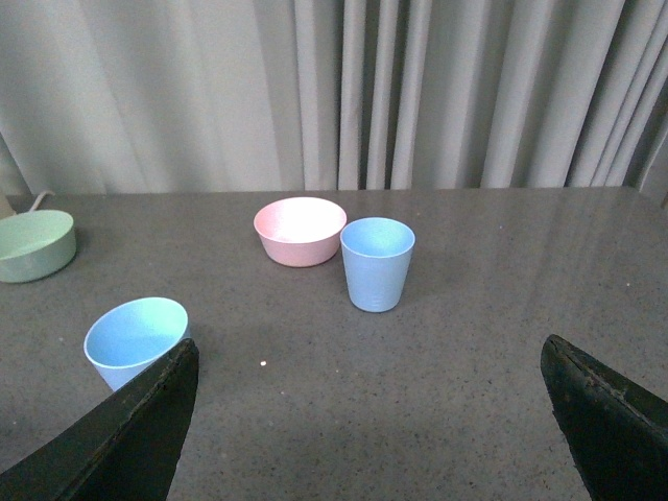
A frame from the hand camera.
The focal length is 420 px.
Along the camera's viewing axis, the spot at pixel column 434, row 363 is 39.2 centimeters out.
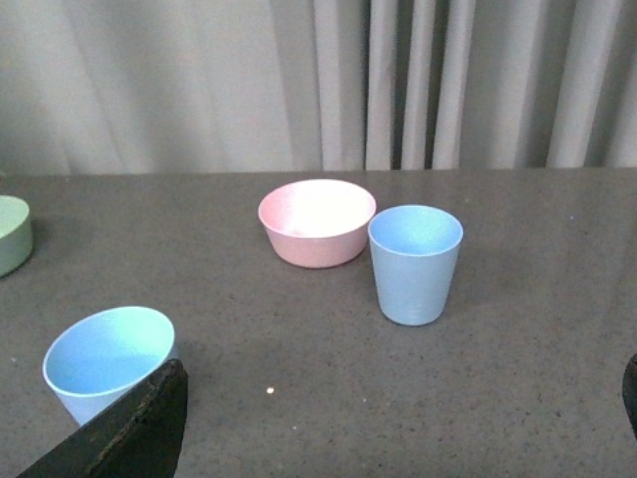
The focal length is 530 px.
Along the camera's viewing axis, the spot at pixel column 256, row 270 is 53.2 centimeters out.
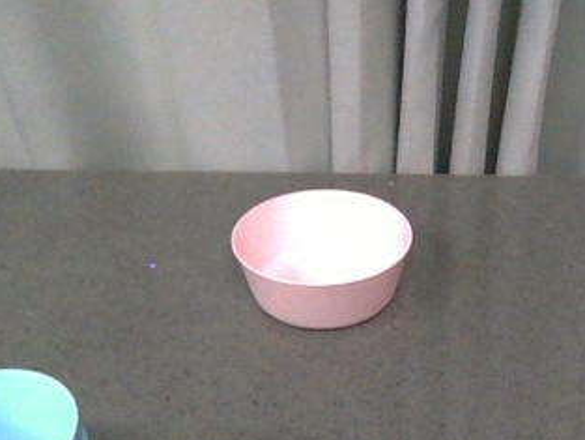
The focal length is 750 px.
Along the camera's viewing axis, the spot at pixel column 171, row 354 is 47.0 centimeters out.
